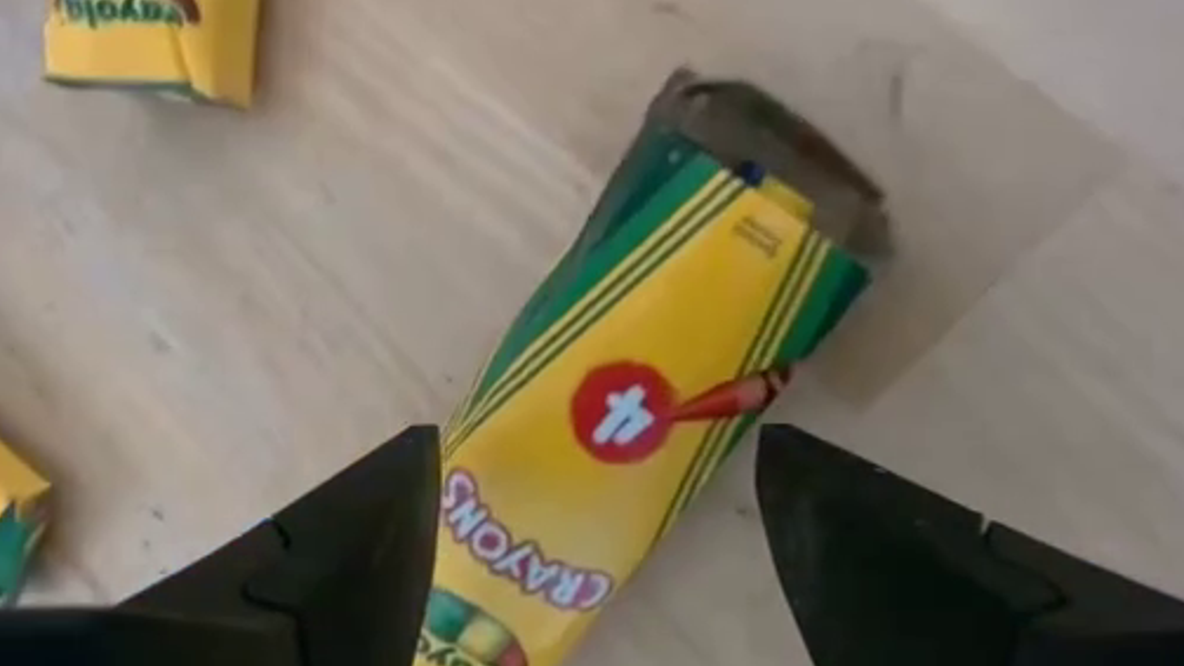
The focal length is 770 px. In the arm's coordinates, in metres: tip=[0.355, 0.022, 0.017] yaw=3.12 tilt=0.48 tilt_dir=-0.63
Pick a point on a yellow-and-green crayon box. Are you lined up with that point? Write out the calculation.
Yellow-and-green crayon box: pixel (589, 438)
Going straight down, the gripper lands at: (599, 456)
Offset right in the picture ~ 0.000 m
Offset up in the picture ~ 0.004 m
Picture right, in the arm's axes = (cos(yaw), sin(yaw)) = (cos(3.12), sin(3.12)) = (-1.000, 0.022)
Picture up, in the arm's axes = (-sin(yaw), cos(yaw)) = (-0.022, -1.000)
Move = offset right * picture right + offset up * picture up = 0.000 * (-1.000, 0.022) + 0.004 * (-0.022, -1.000) = (0.000, -0.004) m
Goal = tip + move = (0.355, 0.022) + (0.000, -0.004) = (0.355, 0.018) m
Length of the move = sqrt(0.000**2 + (-0.004)**2) = 0.004 m
Lined up (within 0.02 m)? 0.004 < 0.02, so yes
